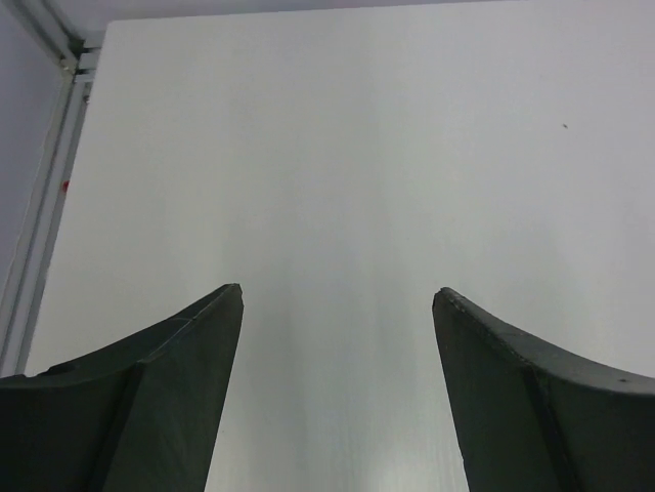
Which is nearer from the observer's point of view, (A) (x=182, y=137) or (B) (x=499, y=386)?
(B) (x=499, y=386)

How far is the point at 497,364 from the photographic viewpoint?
3.48 inches

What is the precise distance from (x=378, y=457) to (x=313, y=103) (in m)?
0.290

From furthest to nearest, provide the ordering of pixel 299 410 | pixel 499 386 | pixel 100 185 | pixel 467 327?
pixel 100 185 → pixel 299 410 → pixel 467 327 → pixel 499 386

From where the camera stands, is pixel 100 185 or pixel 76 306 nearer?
pixel 76 306

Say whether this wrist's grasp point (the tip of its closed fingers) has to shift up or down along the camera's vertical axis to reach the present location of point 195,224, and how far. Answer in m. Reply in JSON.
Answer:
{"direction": "up", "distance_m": 0.036}

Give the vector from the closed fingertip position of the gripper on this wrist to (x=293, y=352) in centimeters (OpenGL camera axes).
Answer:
(-2.9, -5.4, -13.0)

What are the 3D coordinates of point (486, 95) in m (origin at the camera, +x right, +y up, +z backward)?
(0.140, 0.137, -0.361)

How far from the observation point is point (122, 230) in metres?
0.320

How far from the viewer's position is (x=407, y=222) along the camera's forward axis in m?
0.315

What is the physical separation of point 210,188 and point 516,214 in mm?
249

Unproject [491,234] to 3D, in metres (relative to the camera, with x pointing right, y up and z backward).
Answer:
(0.123, 0.010, -0.309)

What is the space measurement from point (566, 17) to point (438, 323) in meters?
0.410

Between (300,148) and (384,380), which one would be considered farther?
(300,148)

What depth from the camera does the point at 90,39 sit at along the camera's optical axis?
43.4cm

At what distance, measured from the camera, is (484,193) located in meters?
0.323

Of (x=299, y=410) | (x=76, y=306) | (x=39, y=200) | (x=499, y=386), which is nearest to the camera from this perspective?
(x=499, y=386)

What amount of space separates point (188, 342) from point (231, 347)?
0.134 feet

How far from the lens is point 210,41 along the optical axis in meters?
0.398

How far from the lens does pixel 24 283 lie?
33.4cm

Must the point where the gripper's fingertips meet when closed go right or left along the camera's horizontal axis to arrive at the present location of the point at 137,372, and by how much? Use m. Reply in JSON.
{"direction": "left", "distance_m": 0.038}

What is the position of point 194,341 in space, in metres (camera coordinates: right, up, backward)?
(-0.036, -0.025, -0.103)

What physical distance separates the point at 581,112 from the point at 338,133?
0.217 meters

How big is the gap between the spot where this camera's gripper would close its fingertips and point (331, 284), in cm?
14.8

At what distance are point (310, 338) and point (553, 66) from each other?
0.336 metres

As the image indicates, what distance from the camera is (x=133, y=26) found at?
412mm

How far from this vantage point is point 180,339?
0.095 metres
